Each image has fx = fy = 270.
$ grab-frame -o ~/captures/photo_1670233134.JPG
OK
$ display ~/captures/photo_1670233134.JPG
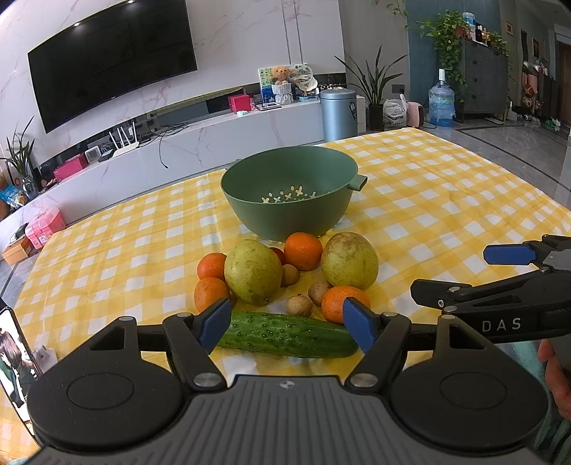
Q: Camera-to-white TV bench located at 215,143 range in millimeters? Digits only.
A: 1649
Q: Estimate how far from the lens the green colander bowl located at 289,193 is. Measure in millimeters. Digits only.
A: 475
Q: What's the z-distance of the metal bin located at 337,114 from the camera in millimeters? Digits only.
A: 1605
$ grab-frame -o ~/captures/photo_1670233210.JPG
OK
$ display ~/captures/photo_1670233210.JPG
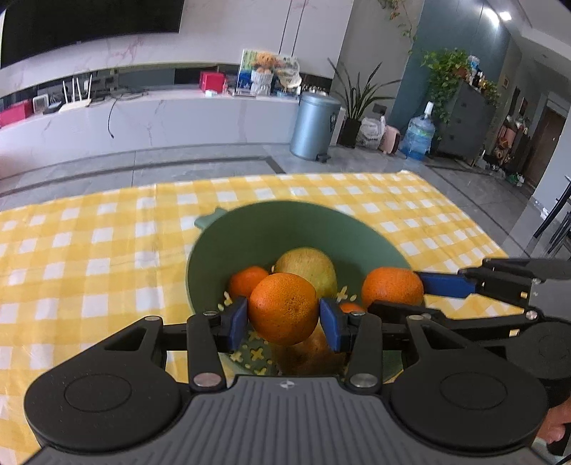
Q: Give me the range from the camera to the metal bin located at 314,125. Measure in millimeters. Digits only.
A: 1487
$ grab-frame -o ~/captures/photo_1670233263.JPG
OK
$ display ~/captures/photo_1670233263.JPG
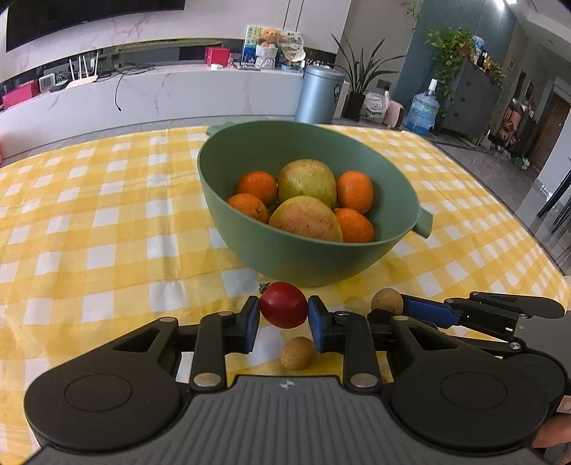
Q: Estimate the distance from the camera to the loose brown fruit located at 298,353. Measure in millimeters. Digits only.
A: 168
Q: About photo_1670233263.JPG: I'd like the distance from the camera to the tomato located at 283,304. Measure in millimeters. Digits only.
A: 148
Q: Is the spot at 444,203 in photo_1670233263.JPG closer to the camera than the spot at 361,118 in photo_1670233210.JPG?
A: yes
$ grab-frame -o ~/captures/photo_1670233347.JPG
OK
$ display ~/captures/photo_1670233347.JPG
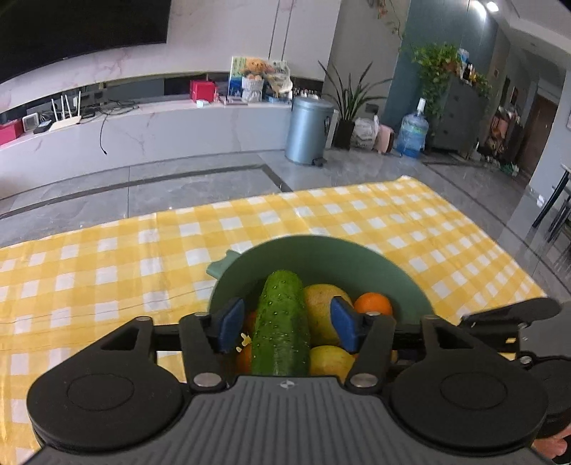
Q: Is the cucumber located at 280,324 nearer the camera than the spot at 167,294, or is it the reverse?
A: cucumber located at 280,324
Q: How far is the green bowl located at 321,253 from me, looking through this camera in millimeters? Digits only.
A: 274
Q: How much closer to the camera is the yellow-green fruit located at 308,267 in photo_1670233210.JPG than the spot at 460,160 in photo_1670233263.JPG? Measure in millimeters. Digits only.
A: 1828
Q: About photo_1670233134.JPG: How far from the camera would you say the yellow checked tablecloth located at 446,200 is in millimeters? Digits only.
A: 405
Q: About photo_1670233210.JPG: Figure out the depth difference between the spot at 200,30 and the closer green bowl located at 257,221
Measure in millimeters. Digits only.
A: 933
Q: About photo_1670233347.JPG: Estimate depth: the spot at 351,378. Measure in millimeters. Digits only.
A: 61
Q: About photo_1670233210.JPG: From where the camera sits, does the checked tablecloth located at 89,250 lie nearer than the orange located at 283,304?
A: no
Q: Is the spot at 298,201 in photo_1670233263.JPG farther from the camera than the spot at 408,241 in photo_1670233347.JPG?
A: no
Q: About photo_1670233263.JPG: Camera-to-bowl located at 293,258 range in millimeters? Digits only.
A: 171
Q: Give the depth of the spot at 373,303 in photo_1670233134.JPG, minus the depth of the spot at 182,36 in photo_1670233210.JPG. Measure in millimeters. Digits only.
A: -901
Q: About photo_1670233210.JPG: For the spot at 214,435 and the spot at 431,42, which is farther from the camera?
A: spot at 431,42
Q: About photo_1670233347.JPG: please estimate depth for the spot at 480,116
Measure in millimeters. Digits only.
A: 2586
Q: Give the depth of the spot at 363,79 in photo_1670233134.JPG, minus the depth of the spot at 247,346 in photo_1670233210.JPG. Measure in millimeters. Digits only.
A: 1592
